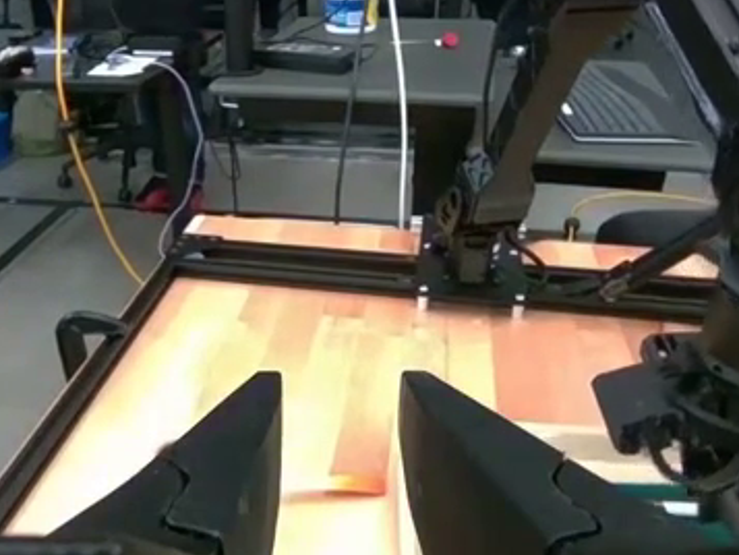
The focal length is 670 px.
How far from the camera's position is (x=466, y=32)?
1425 millimetres

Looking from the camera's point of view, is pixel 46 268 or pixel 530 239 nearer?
pixel 530 239

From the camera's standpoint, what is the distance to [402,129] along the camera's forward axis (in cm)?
107.0

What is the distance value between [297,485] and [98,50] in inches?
80.60

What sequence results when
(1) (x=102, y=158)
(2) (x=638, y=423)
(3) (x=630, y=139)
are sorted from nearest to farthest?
(2) (x=638, y=423), (3) (x=630, y=139), (1) (x=102, y=158)

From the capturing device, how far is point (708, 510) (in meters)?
0.418

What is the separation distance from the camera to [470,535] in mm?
86

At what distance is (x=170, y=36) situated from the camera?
2.351 metres

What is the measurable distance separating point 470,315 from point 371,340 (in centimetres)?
12.7

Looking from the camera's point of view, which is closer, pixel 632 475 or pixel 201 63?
pixel 632 475

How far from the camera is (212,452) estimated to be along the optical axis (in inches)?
2.77

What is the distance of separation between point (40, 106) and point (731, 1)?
361.0 centimetres

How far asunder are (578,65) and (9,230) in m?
2.846

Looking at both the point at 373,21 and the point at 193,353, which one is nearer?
the point at 193,353

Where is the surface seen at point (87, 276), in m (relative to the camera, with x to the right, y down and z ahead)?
(-1.102, -0.004, 2.500)

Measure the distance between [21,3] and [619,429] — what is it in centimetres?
387.1

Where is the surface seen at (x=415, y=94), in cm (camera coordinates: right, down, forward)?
(6.6, -28.3, 105.5)

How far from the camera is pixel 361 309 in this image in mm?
794

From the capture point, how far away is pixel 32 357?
2053 millimetres

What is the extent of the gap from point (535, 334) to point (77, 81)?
5.507ft

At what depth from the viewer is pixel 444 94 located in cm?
105.2

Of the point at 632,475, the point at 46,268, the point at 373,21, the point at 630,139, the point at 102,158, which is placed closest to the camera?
the point at 632,475

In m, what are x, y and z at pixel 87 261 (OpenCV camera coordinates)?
(-1.143, -0.063, 2.594)
